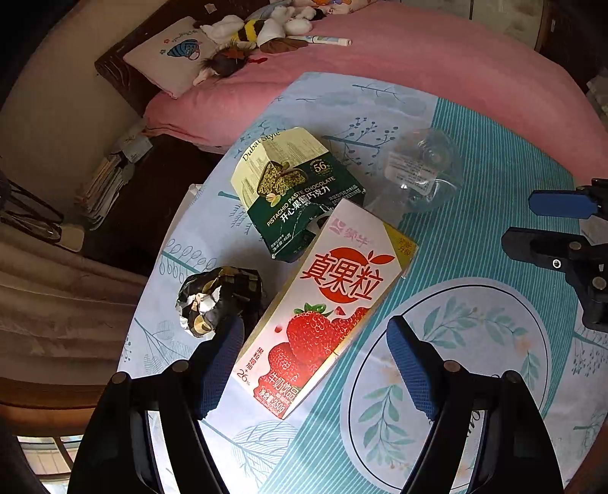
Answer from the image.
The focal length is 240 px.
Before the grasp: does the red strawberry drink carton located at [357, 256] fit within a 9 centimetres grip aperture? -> yes
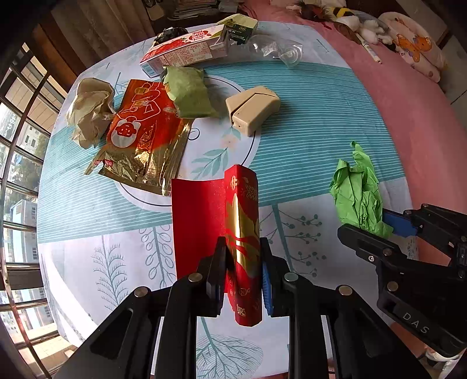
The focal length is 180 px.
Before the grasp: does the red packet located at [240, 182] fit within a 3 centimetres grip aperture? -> yes
